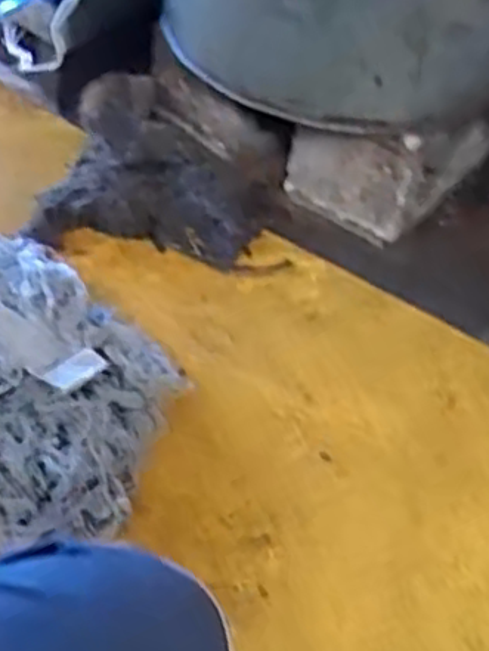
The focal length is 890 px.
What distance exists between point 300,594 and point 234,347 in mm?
337

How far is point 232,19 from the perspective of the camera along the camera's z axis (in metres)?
1.146

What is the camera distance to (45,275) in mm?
1016

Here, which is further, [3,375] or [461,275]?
[461,275]

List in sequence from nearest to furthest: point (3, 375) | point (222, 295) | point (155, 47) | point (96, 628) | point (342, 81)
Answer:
point (96, 628)
point (3, 375)
point (342, 81)
point (222, 295)
point (155, 47)

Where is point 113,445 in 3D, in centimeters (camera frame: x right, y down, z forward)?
(-14.7, 13.4, 97.2)

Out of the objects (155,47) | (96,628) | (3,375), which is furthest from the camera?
(155,47)

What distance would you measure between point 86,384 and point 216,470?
17.8cm

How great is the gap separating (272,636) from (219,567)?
93 mm

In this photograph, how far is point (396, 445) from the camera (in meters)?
1.057

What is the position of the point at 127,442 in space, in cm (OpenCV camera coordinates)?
(-13.4, 13.4, 100.4)

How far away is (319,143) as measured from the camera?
1231 millimetres

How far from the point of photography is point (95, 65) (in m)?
1.369

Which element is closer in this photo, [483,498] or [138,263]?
[483,498]

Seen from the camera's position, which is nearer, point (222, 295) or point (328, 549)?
point (328, 549)

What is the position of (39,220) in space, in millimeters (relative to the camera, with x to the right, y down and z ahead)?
(-284, -144, 1212)

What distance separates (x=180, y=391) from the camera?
1.068 m

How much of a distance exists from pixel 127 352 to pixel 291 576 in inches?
12.28

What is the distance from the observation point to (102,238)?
48.72 inches

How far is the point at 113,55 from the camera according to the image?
1357 mm

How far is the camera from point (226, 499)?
988mm

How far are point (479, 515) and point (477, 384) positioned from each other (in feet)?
0.601

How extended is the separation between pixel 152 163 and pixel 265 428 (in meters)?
0.468
